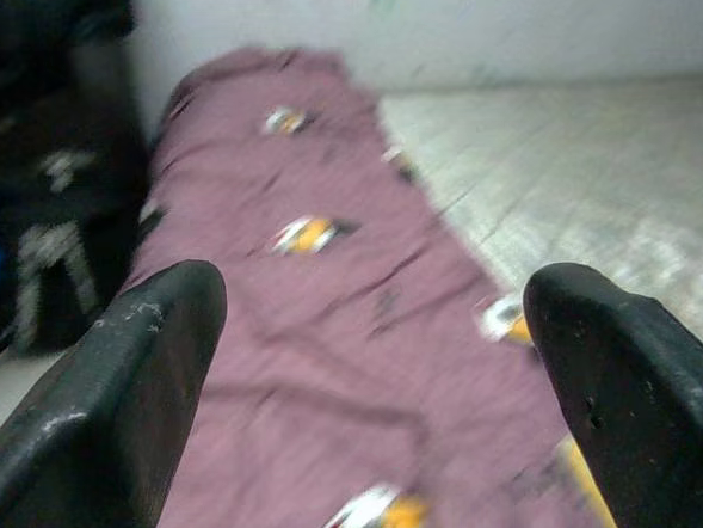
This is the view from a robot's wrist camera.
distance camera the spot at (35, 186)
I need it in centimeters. Roughly 99.5 centimetres.
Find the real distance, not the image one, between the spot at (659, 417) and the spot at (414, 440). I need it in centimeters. They're about 39.9 centimetres apart.
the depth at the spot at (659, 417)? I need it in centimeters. 6.1 centimetres.
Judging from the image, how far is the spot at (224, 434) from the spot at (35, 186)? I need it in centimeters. About 82.7 centimetres.
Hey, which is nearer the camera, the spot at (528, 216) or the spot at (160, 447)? The spot at (160, 447) sits closer.
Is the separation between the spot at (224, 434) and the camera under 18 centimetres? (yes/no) No
